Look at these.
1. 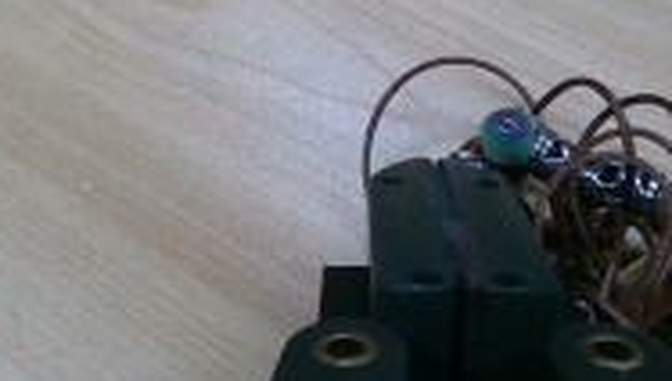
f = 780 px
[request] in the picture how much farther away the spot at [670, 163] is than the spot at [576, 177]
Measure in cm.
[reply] approx. 2.8 cm
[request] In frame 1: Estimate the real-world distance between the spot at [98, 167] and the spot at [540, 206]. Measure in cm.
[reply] approx. 7.4 cm
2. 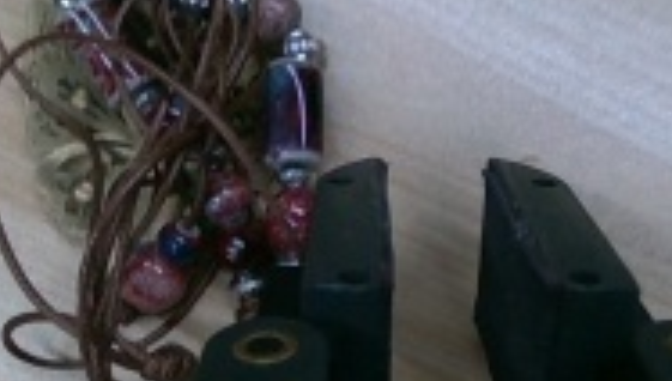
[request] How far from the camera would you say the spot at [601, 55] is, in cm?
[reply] approx. 12.0 cm
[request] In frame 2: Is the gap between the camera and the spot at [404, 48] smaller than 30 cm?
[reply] yes
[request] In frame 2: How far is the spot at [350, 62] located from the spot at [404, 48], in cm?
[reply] approx. 0.9 cm
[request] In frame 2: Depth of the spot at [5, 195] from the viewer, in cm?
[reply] approx. 12.4 cm
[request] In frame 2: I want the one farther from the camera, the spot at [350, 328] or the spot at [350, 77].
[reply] the spot at [350, 77]
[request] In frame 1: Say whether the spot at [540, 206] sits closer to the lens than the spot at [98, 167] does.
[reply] yes
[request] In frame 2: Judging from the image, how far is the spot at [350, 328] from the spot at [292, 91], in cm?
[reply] approx. 4.7 cm
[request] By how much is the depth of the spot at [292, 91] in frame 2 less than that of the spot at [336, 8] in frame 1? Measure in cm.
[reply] 2.9 cm
